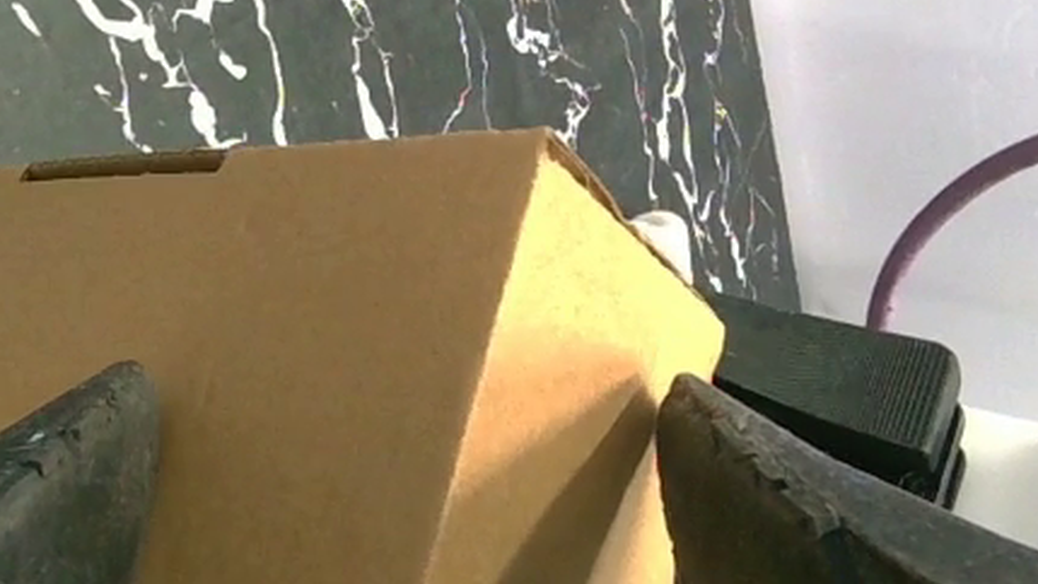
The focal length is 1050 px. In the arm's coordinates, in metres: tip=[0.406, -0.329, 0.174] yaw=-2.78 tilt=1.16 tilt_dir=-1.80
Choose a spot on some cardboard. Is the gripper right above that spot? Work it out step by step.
Cardboard: at (392, 307)
Going straight down, the gripper lands at: (404, 375)
Offset right in the image ≈ -0.015 m
Offset up in the image ≈ 0.011 m
Image right, in the arm's axes = (cos(yaw), sin(yaw)) = (cos(-2.78), sin(-2.78)) = (-0.935, -0.354)
Image up, in the arm's axes = (-sin(yaw), cos(yaw)) = (0.354, -0.935)
Move = offset right × image right + offset up × image up = -0.015 × (-0.935, -0.354) + 0.011 × (0.354, -0.935) = (0.018, -0.005) m
Target = tip + move = (0.406, -0.329) + (0.018, -0.005) = (0.424, -0.334) m
Distance to move = √(0.018² + (-0.005)²) = 0.019 m
Lined up (within 0.02 m)? 0.019 < 0.02, so yes
